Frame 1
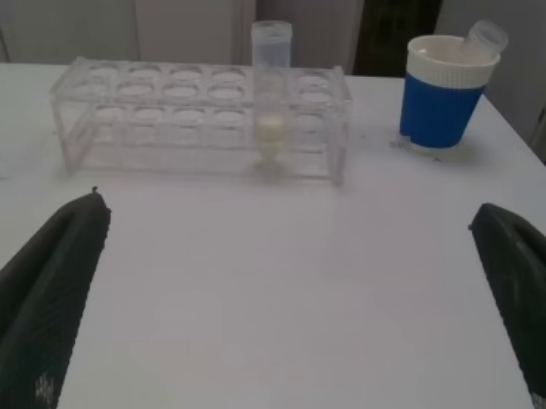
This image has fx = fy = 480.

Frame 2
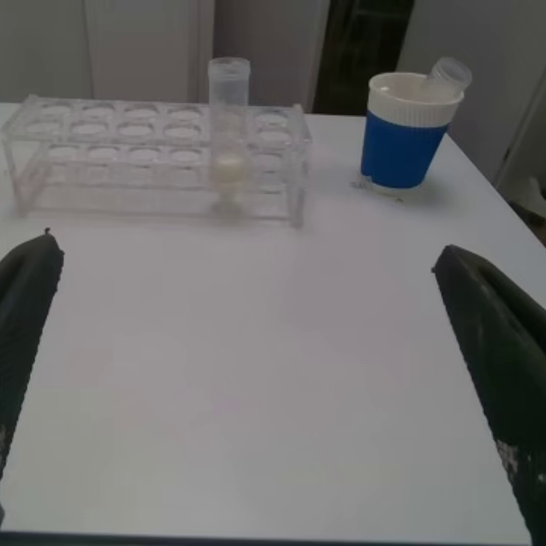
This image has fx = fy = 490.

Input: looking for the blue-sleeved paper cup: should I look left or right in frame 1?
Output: right
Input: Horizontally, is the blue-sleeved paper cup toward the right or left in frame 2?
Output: right
